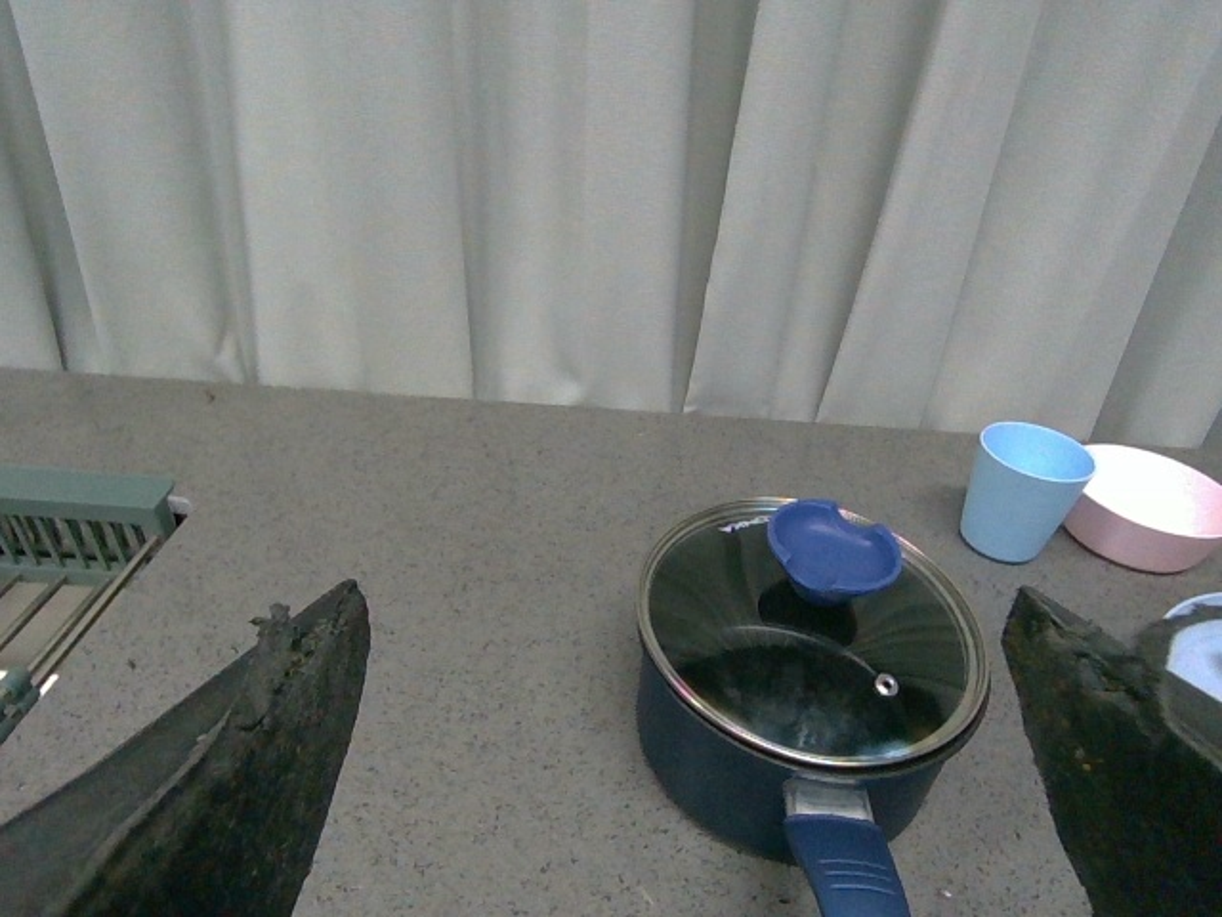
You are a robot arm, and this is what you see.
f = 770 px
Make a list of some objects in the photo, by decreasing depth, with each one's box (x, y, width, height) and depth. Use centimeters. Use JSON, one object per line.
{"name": "pink bowl", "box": [1065, 445, 157, 128], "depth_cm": 61.6}
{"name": "white curtain", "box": [0, 0, 1222, 445], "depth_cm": 59.3}
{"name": "gray-green dish rack", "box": [0, 466, 176, 275], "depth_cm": 57.9}
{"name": "light blue cup", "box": [960, 422, 134, 142], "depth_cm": 51.6}
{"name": "dark blue saucepan", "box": [638, 499, 351, 418], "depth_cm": 31.5}

